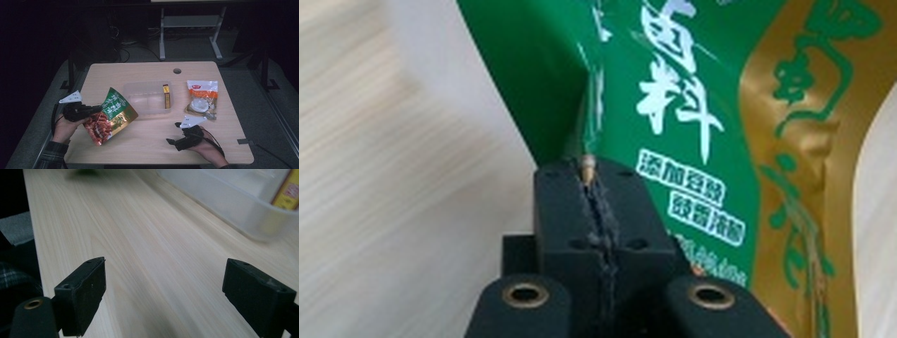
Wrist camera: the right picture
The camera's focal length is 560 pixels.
Operator: Depth-wise, the spot at pixel column 576, row 153 or the green bag at column 671, row 27: which comes first? Format: JSON
Robot: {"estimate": "spot at pixel column 576, row 153"}
Operator: Depth-wise, the spot at pixel column 584, row 264 or the spot at pixel column 645, row 9: which comes first? Format: JSON
Robot: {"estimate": "spot at pixel column 584, row 264"}
Operator: Depth-wise, the spot at pixel column 344, row 125 or the spot at pixel column 411, row 318: which comes first? Format: JSON
Robot: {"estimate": "spot at pixel column 411, row 318"}
Operator: Is the spot at pixel column 501, row 24 at less than 6 cm from the camera? Format: JSON
Robot: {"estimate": false}
Operator: does the spot at pixel column 563, row 102 exceed 20 cm in distance from the camera
Format: JSON
Robot: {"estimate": false}
Operator: What's the straight distance from the green bag at column 671, row 27 over to the spot at pixel column 501, row 24? I need it in cm. Format: JSON
Robot: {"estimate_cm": 5.8}
Operator: how far apart the spot at pixel column 344, row 125 and the spot at pixel column 584, row 264
I need it in cm. Format: JSON
Robot: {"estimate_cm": 21.8}
